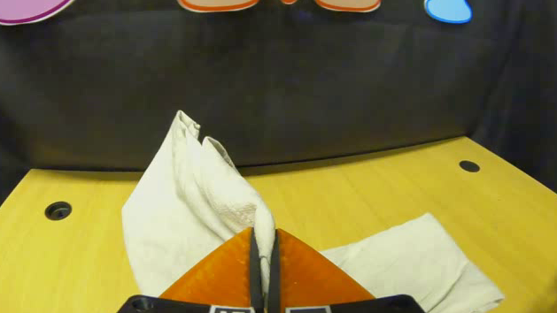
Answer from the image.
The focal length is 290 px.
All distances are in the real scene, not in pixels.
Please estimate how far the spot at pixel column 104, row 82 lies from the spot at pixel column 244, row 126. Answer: The spot at pixel column 104, row 82 and the spot at pixel column 244, row 126 sit about 9.1 inches from each other.
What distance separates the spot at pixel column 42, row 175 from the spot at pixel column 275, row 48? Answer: The real-world distance between the spot at pixel column 42, row 175 and the spot at pixel column 275, row 48 is approximately 21.3 inches.
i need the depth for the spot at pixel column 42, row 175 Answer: The depth of the spot at pixel column 42, row 175 is 17.2 inches.
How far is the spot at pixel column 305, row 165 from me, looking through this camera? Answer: The spot at pixel column 305, row 165 appears at a camera distance of 21.9 inches.
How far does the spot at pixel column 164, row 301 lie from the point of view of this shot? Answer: Along the camera's viewing axis, the spot at pixel column 164, row 301 is 2.8 inches out.
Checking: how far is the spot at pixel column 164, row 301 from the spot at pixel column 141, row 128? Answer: In the real scene, the spot at pixel column 164, row 301 and the spot at pixel column 141, row 128 are separated by 15.4 inches, point to point.
